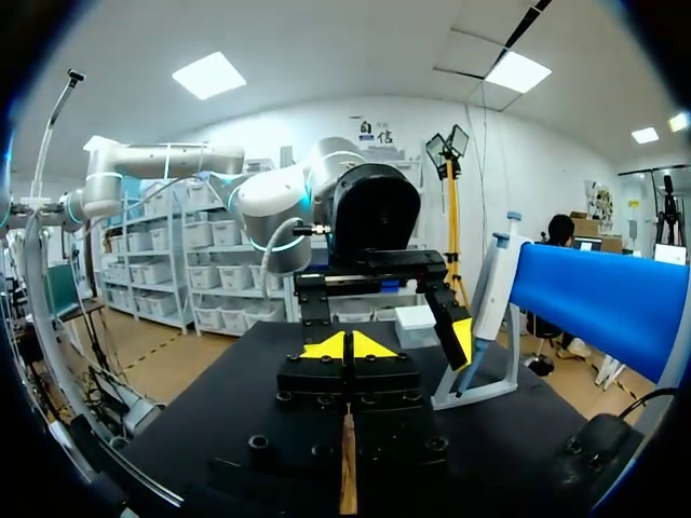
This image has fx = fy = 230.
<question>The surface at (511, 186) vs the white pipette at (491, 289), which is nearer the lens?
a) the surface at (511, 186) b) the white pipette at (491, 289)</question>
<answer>b</answer>
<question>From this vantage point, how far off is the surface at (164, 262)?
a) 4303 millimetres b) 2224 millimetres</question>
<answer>b</answer>
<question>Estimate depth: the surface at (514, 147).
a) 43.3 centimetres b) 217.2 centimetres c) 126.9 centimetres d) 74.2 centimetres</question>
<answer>b</answer>
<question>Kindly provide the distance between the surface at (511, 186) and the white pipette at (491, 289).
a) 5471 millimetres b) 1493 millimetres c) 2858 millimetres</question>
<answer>c</answer>
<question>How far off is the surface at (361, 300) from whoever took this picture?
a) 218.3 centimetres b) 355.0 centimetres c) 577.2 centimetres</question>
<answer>a</answer>
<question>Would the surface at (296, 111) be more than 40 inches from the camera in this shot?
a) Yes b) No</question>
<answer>a</answer>
